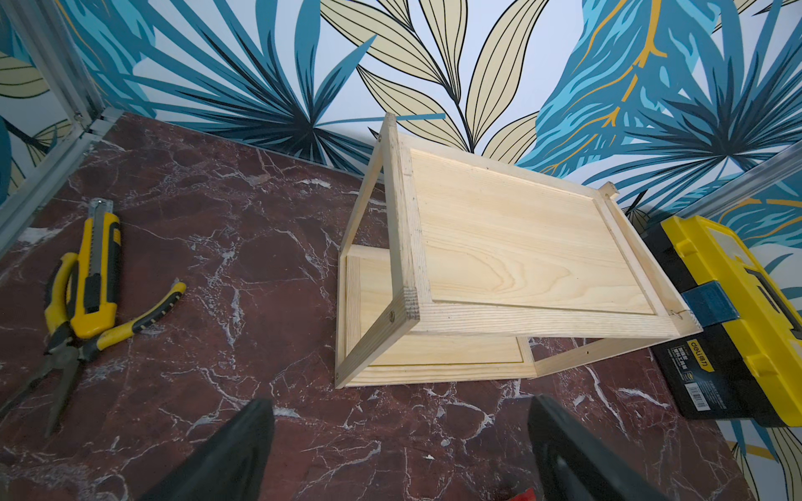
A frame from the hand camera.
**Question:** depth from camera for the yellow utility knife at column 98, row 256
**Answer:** 30.0cm

